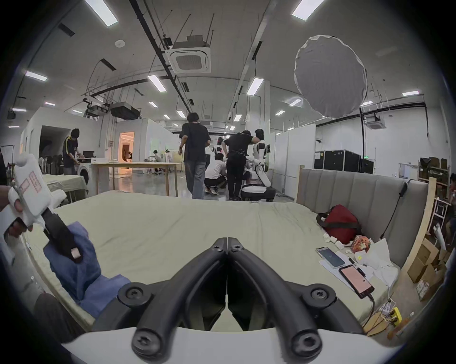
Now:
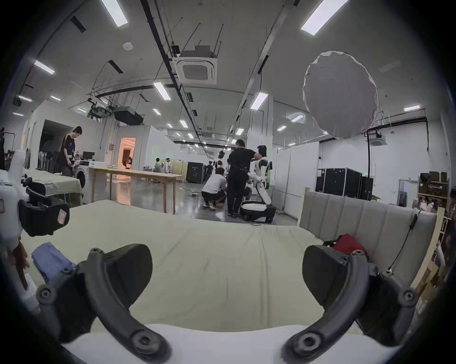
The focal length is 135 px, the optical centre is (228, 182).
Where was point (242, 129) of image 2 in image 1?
[240, 116]
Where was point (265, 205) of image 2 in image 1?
[265, 187]
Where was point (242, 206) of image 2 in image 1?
[242, 189]
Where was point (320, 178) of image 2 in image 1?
[320, 161]
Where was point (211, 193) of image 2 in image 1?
[212, 178]
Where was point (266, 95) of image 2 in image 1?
[261, 80]
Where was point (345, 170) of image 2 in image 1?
[343, 152]
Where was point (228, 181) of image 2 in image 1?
[227, 166]
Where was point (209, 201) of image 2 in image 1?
[210, 187]
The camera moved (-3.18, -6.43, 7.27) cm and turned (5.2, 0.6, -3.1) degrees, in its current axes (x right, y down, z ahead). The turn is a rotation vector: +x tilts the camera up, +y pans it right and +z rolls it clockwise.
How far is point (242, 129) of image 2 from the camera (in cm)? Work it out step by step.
Same point in image 1: (240, 116)
Lens distortion: too large to triangulate
Estimated depth: about 694.6 cm
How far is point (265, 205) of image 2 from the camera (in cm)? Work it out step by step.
Same point in image 1: (265, 187)
Lens distortion: small
Corrected for the turn = (265, 187) rotated by (-5.2, -0.6, 3.1) degrees = (263, 201)
Disparity in y = 201 - 205 = -4 px, too small to triangulate
Estimated depth: about 255.9 cm
